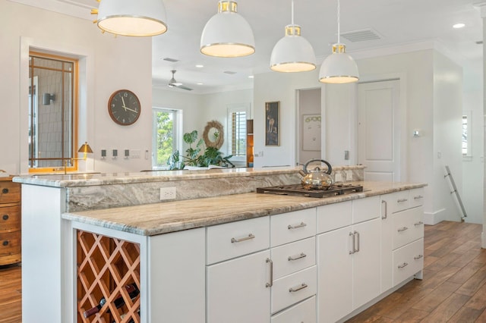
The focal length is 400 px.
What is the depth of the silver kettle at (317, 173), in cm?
293.9
